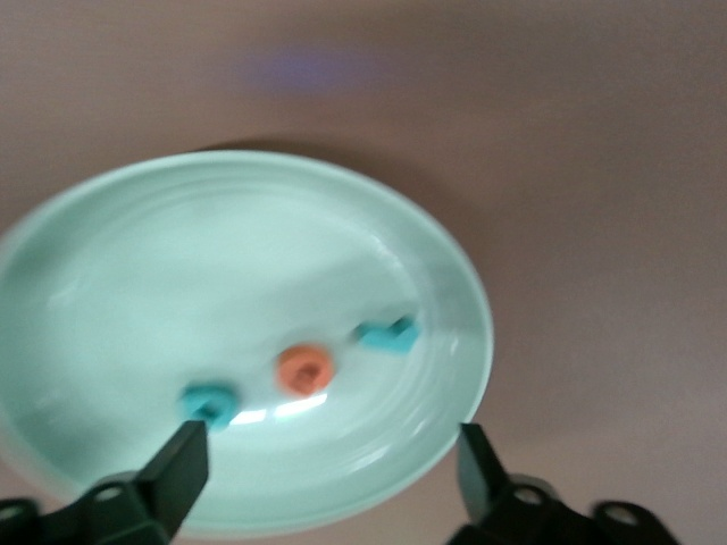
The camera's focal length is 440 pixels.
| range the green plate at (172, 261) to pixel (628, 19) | 7.3 in |
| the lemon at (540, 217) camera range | not in the image |
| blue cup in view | false |
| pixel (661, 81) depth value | 6.4 in |
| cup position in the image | no cup in this image |
